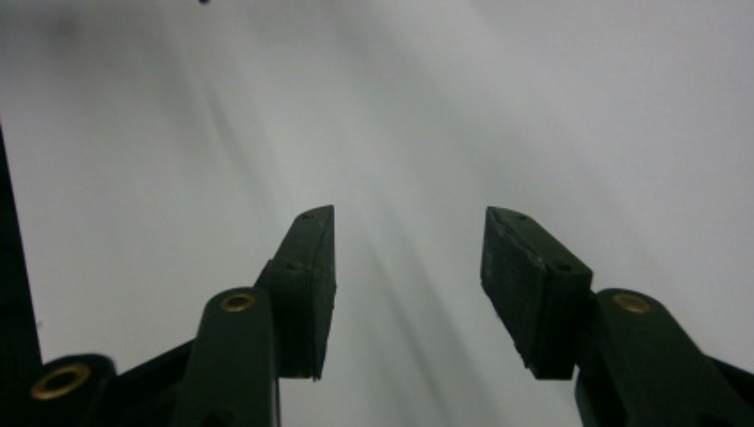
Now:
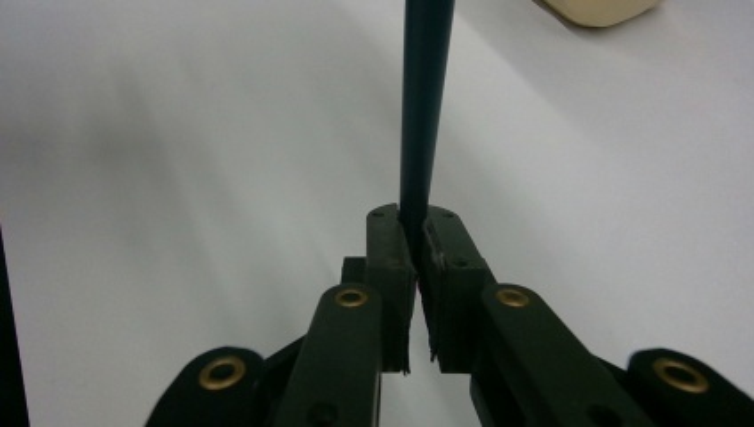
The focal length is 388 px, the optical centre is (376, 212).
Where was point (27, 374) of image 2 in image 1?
[21, 225]
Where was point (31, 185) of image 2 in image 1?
[19, 85]
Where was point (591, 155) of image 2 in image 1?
[505, 67]
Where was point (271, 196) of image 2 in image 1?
[205, 98]
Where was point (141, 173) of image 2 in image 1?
[103, 76]
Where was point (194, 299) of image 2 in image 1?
[138, 179]
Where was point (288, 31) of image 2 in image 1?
out of view
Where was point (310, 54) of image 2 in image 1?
out of view
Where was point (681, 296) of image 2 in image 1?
[550, 199]
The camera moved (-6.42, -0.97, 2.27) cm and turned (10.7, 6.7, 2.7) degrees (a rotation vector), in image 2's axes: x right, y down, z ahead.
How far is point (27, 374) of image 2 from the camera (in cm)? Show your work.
In image 1: (21, 225)
Lens distortion: small
Corrected for the turn = (21, 225) rotated by (-10.7, -6.7, -2.7) degrees = (-83, 326)
Shift in x = -83 - 27 = -110 px
Pixels from centre = -83 - 376 = -459 px
Depth = (focal length * move right - pixels from centre * move ahead) / shift = (388 * (-6.42) - (-459) * 2.27) / (-110) = (-2490.96 - (-1041.93)) / (-110) = -1449.03 / (-110) = 13.2 cm
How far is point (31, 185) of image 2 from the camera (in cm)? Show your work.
In image 1: (19, 85)
Lens distortion: small
Corrected for the turn = (19, 85) rotated by (-10.7, -6.7, -2.7) degrees = (-62, 170)
Shift in x = -62 - 31 = -93 px
Pixels from centre = -62 - 376 = -438 px
Depth = (focal length * move right - pixels from centre * move ahead) / shift = (388 * (-6.42) - (-438) * 2.27) / (-93) = (-2490.96 - (-994.26)) / (-93) = -1496.7 / (-93) = 16.1 cm
